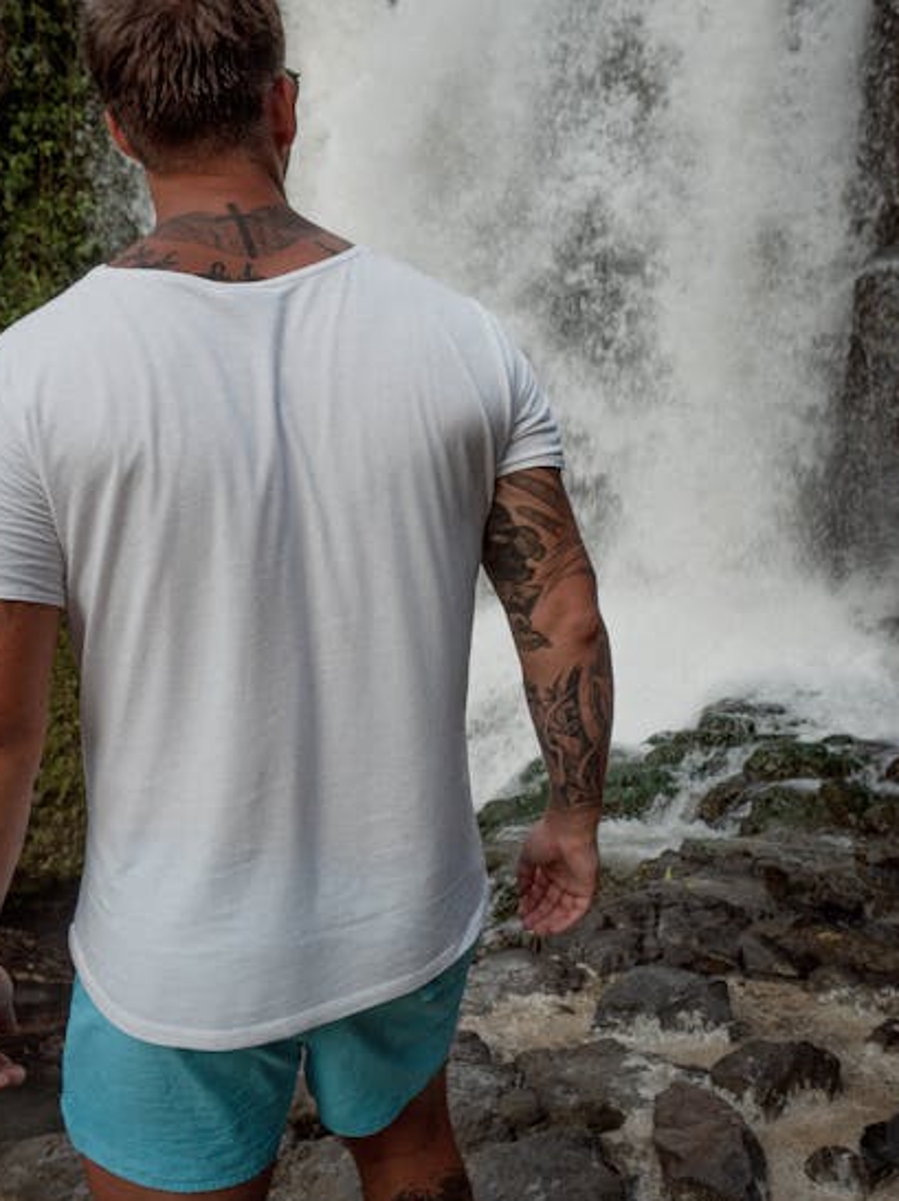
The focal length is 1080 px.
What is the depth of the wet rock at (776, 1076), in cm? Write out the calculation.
Edges: (709, 1074), (842, 1081)
Physical size ≈ 34.5 cm
Size in pixels = √((842 - 709)² + (1081 - 1074)²) = 133 px
Depth = focal length · physical size / size in pixels = 1080 · 34.5 / 133 = 280.2 cm
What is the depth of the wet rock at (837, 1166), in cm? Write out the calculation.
Edges: (805, 1162), (868, 1174)
Physical size ≈ 14.5 cm
Size in pixels = √((868 - 805)² + (1174 - 1162)²) = 64 px
Depth = focal length · physical size / size in pixels = 1080 · 14.5 / 64 = 244.7 cm
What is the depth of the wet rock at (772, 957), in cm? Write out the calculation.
Edges: (746, 930), (797, 978)
Physical size ≈ 23.2 cm
Size in pixels = √((797 - 746)² + (978 - 930)²) = 70 px
Depth = focal length · physical size / size in pixels = 1080 · 23.2 / 70 = 357.9 cm
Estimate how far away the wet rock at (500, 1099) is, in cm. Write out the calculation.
Edges: (470, 1031), (470, 1150)
Physical size ≈ 30.9 cm
Size in pixels = 1150 - 1031 = 119 px
Depth = focal length · physical size / size in pixels = 1080 · 30.9 / 119 = 280.4 cm
